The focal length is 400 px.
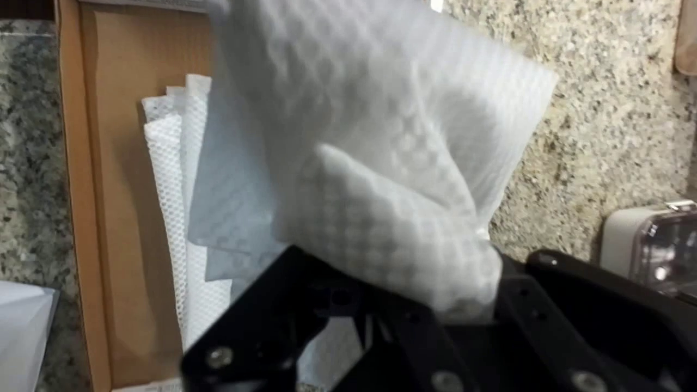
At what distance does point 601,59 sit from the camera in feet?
1.81

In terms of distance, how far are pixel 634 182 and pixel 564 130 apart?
166 millimetres

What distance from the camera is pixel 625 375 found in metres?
0.08

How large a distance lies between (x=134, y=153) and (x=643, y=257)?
0.66m

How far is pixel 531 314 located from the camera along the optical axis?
9.1 cm

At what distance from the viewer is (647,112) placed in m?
0.60

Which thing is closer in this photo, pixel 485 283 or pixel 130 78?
pixel 485 283

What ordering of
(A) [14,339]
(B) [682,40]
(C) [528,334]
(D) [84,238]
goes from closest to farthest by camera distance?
(C) [528,334]
(A) [14,339]
(D) [84,238]
(B) [682,40]

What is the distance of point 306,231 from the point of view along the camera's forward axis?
0.362 feet

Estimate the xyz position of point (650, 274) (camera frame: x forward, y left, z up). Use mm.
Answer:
(579, -433, -113)

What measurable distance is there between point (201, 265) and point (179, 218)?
0.05 meters

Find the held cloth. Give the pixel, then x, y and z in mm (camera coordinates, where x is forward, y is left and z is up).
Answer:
(380, 164), at (107, -8, 9)

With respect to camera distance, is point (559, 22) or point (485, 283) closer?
point (485, 283)

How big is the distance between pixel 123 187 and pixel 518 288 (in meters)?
0.39

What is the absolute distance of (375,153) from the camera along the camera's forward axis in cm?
10.7

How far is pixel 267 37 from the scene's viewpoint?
10.5cm

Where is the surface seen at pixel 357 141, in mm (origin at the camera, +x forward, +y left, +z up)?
(108, -2, 15)

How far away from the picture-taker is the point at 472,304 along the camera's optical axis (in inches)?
3.87
